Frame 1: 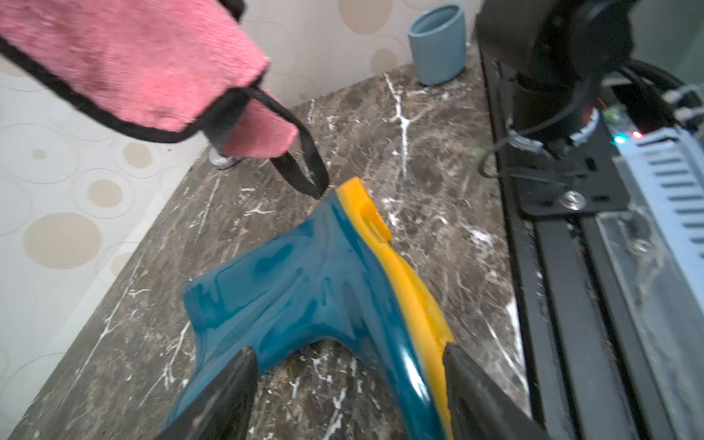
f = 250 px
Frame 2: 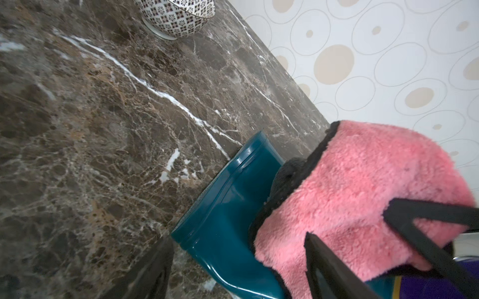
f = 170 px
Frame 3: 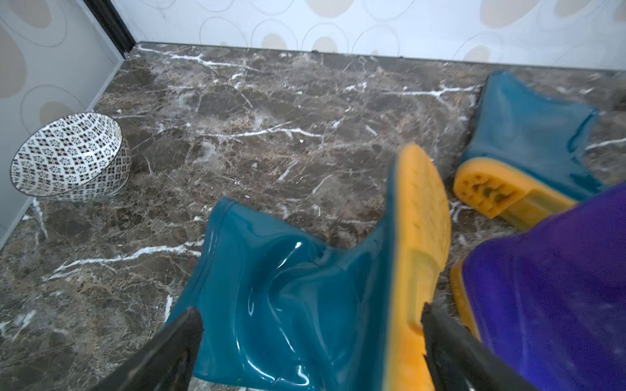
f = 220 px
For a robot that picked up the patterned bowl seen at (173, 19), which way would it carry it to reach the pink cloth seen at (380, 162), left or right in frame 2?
Right.

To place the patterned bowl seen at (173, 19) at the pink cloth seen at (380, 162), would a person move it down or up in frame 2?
Down.

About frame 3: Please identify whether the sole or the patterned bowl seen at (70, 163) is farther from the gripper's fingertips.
The patterned bowl.

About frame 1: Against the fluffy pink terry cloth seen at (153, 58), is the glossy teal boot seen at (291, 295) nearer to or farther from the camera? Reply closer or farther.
Farther.

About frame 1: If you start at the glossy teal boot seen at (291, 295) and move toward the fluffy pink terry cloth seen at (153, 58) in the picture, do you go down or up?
Up.

